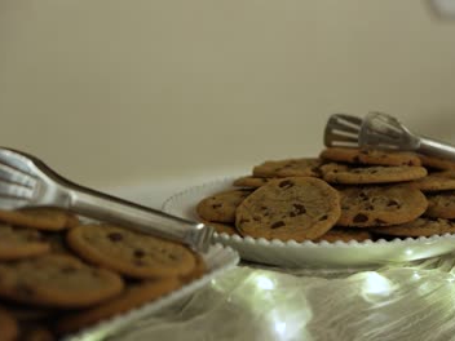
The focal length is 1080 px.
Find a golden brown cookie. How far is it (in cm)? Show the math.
Pixel: (131, 251)
Endpoints: (67, 237), (194, 266)
Apparent span = √((194 − 67)² + (266 − 237)²) = 130 px
Actual span ≈ 8.7 cm
Depth = focal length × actual span ÷ apparent span = 1080 × 8.7 ÷ 130 = 72.3 cm
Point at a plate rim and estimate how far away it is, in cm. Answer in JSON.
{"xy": [358, 243], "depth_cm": 81.6}
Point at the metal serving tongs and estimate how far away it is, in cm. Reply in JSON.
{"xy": [394, 138], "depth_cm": 102.0}
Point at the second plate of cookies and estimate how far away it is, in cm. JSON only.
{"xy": [336, 237], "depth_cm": 84.2}
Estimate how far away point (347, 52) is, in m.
1.24
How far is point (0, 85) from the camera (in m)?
0.94
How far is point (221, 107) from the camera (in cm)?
112.6
